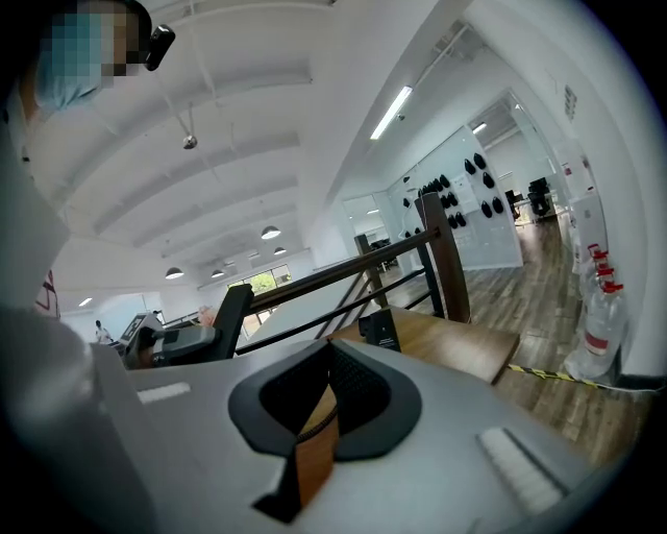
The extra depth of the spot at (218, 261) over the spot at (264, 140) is 10.9 ft.
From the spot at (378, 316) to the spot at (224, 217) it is 17.4 ft.
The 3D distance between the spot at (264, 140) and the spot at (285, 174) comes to 4.0 ft.
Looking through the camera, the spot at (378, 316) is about 1.7 ft away.
